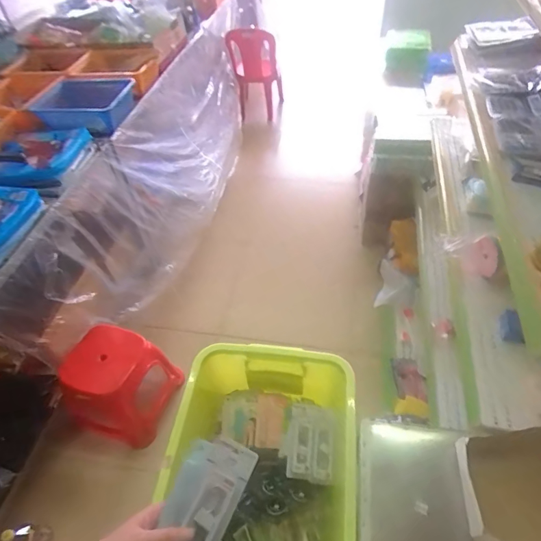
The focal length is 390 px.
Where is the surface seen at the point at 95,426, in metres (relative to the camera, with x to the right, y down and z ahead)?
(-0.666, 0.595, 1.487)

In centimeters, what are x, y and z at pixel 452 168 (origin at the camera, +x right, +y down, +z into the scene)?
(62.2, -34.8, 133.6)

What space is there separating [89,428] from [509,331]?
1.442m

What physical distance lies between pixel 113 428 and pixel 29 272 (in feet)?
2.235

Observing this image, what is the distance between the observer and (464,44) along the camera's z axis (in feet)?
4.315

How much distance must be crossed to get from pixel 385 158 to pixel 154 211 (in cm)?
110.4

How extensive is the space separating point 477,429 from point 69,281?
4.084ft

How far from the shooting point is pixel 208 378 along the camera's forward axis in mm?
974

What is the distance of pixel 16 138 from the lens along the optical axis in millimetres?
1467

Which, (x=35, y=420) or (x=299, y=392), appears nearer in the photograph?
(x=299, y=392)

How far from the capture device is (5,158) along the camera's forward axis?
1.262m

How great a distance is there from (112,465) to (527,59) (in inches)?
79.55

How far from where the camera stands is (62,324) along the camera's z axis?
1320 mm

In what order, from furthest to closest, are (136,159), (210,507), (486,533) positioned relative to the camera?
1. (136,159)
2. (486,533)
3. (210,507)

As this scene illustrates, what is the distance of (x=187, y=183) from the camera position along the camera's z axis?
2048mm

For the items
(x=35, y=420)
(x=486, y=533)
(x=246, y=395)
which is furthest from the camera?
(x=35, y=420)

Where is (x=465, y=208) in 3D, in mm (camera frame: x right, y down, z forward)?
(605, -192, 1213)

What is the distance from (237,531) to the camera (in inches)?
32.47

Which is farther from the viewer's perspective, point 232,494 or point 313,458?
point 313,458

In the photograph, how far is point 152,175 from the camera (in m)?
1.814

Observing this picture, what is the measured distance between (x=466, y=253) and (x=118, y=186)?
1.247m

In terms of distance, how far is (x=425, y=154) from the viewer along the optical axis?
5.708 ft

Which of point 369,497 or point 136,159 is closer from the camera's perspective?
point 369,497
